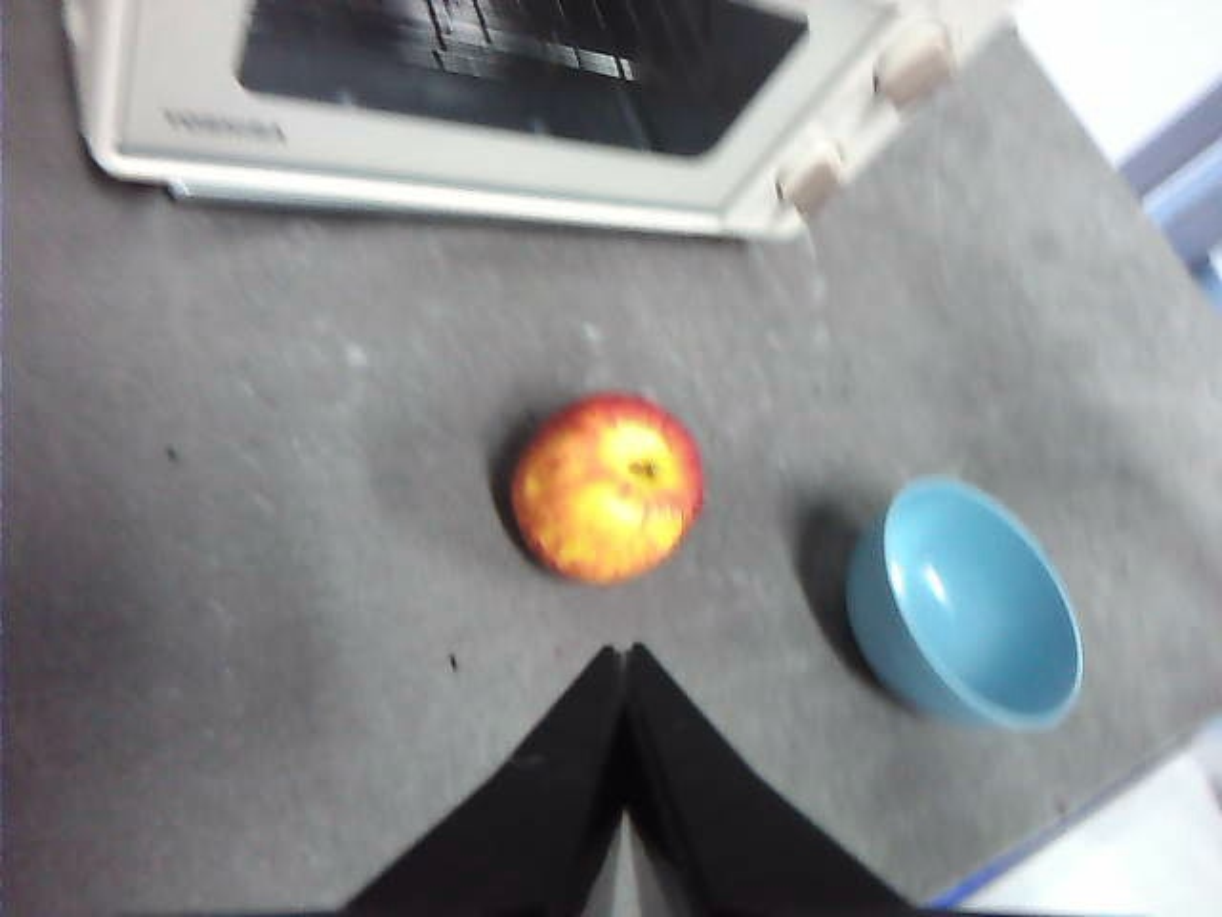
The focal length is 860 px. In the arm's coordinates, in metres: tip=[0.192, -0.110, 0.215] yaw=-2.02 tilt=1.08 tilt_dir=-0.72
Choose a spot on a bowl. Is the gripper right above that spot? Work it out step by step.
Bowl: pixel (965, 602)
Going straight down, the gripper lands: below the picture
Offset right in the picture ≈ 0.290 m
Offset up in the picture ≈ 0.169 m
Picture right, in the arm's axes = (cos(yaw), sin(yaw)) = (cos(-2.02), sin(-2.02)) = (-0.434, -0.901)
Picture up, in the arm's axes = (-sin(yaw), cos(yaw)) = (0.901, -0.434)
Move = offset right × picture right + offset up × picture up = 0.290 × (-0.434, -0.901) + 0.169 × (0.901, -0.434) = (0.026, -0.335) m
Target = tip + move = (0.192, -0.110) + (0.026, -0.335) = (0.218, -0.445) m
Length of the move = √(0.026² + (-0.335)²) = 0.336 m
Lined up (within 0.02 m)? 0.336 ≥ 0.02, so no
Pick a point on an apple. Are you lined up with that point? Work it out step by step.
Apple: pixel (606, 488)
Going straight down, the gripper lands: below the picture
Offset right in the picture ≈ 0.056 m
Offset up in the picture ≈ 0.133 m
Picture right, in the arm's axes = (cos(yaw), sin(yaw)) = (cos(-2.02), sin(-2.02)) = (-0.434, -0.901)
Picture up, in the arm's axes = (-sin(yaw), cos(yaw)) = (0.901, -0.434)
Move = offset right × picture right + offset up × picture up = 0.056 × (-0.434, -0.901) + 0.133 × (0.901, -0.434) = (0.096, -0.108) m
Target = tip + move = (0.192, -0.110) + (0.096, -0.108) = (0.288, -0.218) m
Length of the move = √(0.096² + (-0.108)²) = 0.144 m
Lined up (within 0.02 m)? 0.144 ≥ 0.02, so no
